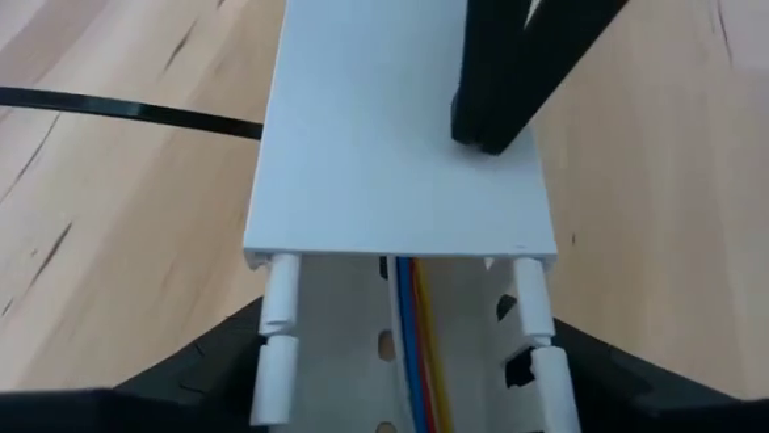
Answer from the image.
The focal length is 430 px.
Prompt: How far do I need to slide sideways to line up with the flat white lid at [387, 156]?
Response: 0.1 inches to the left, roughly.

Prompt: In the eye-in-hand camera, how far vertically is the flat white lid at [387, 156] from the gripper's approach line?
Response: You need 1.6 inches up.

